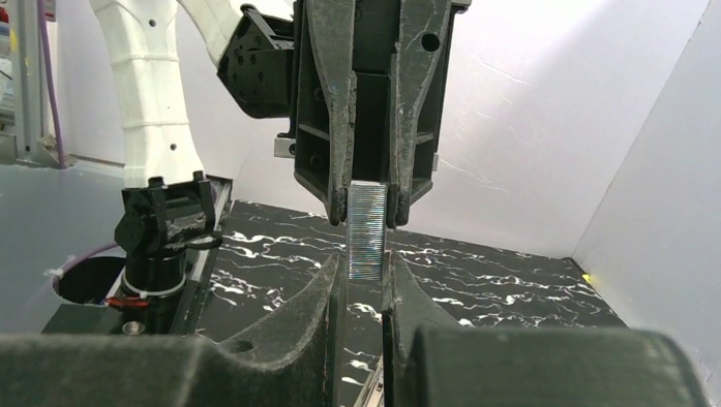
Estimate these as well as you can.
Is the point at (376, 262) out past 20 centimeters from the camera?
no
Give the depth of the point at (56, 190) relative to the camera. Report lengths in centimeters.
About 66.6 centimeters.
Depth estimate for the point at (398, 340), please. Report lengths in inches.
The point at (398, 340) sits about 2.9 inches away.
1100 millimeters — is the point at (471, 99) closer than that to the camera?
yes
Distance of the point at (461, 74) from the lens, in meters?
About 0.773 meters.
